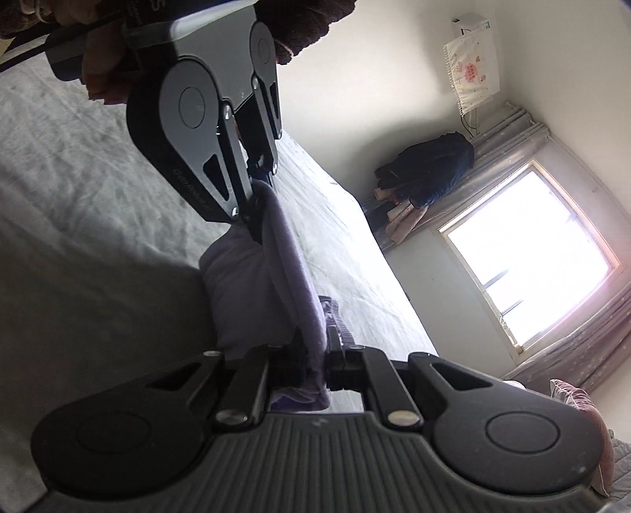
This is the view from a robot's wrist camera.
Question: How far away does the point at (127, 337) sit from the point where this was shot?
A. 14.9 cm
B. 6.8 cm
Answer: A. 14.9 cm

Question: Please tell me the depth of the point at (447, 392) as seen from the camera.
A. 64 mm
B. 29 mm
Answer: A. 64 mm

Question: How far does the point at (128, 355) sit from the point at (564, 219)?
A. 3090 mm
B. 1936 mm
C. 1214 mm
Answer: A. 3090 mm

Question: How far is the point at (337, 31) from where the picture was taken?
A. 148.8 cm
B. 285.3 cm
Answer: A. 148.8 cm

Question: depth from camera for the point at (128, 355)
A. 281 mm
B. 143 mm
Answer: B. 143 mm

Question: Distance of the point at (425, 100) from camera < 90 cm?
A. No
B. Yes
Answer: A. No

